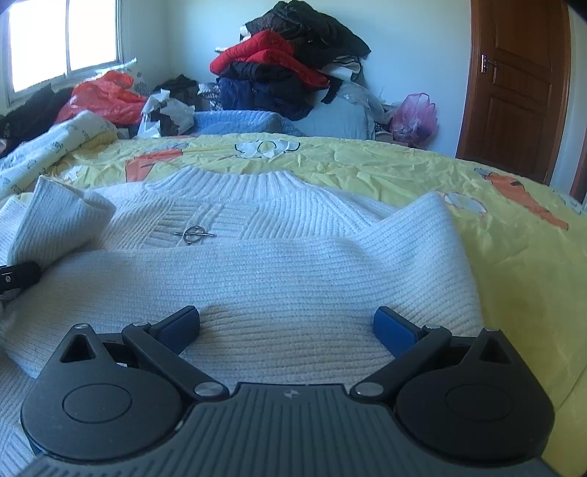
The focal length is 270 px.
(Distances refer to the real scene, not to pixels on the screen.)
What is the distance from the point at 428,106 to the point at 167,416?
6.079ft

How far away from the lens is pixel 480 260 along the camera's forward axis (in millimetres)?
190

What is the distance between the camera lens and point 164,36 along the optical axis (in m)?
1.83

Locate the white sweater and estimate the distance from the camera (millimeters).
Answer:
(257, 264), 177 millimeters

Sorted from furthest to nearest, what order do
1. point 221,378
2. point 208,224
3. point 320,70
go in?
point 320,70
point 208,224
point 221,378

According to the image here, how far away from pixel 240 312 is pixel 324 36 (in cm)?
178.8

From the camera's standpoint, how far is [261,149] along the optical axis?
1.305ft

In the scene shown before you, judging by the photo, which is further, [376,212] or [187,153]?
[187,153]

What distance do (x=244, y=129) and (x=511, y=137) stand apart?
200.4 cm

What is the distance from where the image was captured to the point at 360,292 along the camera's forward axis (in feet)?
0.51

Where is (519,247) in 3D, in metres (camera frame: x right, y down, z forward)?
(0.228, -0.001, 0.204)

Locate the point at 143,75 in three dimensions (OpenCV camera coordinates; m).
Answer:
(-1.331, -1.538, 1.817)

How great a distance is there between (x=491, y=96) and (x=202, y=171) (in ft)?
6.79

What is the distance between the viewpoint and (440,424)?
0.04 m

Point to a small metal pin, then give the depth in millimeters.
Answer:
[194, 235], 216 millimeters

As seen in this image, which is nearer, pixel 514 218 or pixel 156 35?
pixel 514 218

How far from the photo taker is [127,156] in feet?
1.43

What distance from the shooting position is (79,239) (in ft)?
0.59

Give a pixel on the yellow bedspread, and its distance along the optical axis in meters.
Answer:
(404, 161), 0.367 meters

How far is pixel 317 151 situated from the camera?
0.39 metres
